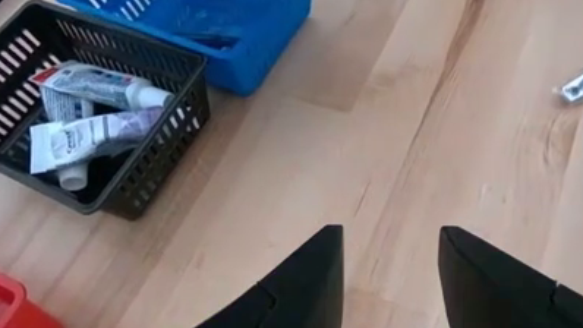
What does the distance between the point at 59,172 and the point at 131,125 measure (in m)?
0.052

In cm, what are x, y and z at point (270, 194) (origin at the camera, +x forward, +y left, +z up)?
(29.7, 1.2, -1.9)

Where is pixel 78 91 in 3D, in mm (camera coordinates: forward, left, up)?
(341, 143, 49)

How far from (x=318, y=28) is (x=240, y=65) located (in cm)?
8.4

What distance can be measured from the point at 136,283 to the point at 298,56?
0.607 ft

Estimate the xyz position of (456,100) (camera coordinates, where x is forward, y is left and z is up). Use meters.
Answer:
(0.302, -0.109, 0.042)

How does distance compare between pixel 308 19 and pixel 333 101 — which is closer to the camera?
pixel 333 101

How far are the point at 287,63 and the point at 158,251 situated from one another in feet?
0.508

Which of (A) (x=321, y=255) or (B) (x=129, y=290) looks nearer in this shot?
(A) (x=321, y=255)

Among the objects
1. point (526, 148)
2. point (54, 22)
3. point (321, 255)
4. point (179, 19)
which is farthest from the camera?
point (179, 19)

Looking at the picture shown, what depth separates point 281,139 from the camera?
31.4 centimetres

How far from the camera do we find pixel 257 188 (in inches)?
11.83

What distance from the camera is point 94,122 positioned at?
1.018 ft

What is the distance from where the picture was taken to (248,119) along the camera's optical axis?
0.328 m

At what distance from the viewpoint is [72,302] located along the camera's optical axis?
289 mm

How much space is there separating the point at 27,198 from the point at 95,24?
0.123m

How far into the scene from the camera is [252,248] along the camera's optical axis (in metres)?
0.281

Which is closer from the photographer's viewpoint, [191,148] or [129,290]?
[129,290]

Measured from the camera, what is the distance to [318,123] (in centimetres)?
31.5

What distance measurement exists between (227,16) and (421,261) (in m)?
0.241

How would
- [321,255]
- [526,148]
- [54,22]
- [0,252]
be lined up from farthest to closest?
[54,22] > [0,252] > [526,148] > [321,255]

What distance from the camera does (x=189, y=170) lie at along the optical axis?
1.041 feet

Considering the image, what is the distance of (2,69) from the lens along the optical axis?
1.115 ft
